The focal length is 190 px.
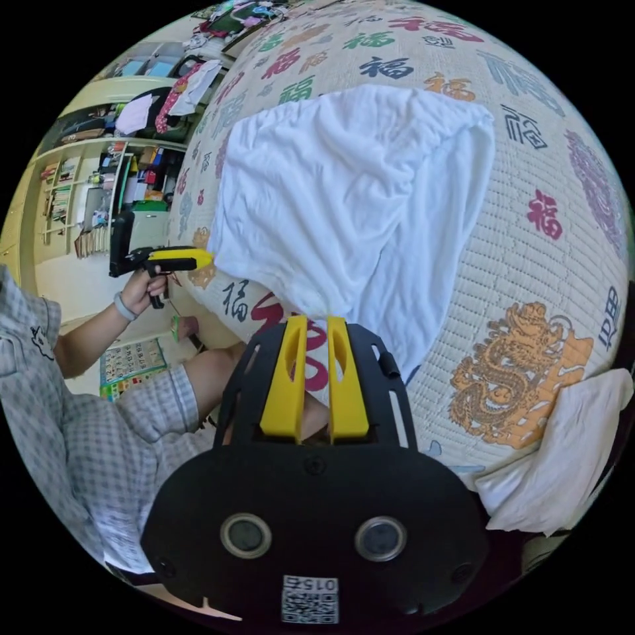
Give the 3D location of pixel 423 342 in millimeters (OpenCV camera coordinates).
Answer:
(97, 19, 156)

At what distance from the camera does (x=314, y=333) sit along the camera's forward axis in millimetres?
233

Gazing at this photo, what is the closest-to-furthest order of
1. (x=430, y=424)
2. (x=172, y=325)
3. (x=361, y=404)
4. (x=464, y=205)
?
(x=361, y=404), (x=464, y=205), (x=430, y=424), (x=172, y=325)

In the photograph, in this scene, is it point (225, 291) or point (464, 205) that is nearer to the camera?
point (464, 205)

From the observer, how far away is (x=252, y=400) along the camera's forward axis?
0.222 feet

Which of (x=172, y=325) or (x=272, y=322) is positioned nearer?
(x=272, y=322)

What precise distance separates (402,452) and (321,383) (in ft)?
0.66

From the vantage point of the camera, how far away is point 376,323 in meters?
0.18

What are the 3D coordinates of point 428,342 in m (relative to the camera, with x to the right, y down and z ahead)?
(0.101, 0.019, 0.154)

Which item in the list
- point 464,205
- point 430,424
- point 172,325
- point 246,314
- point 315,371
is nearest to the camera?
point 464,205

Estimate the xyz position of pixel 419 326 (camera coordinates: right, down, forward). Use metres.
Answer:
(0.091, 0.003, 0.156)

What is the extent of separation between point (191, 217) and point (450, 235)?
586mm

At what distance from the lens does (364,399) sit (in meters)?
0.07

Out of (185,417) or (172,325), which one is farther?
(172,325)

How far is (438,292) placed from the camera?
0.14m

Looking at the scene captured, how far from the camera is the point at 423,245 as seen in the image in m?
0.14

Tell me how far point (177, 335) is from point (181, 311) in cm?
60.3

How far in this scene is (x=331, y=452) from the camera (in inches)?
1.87

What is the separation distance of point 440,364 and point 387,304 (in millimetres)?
79

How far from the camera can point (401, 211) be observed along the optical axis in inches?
5.52

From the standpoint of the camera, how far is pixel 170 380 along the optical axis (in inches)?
12.55

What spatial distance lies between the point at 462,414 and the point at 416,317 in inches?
4.63

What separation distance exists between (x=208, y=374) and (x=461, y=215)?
0.50 metres
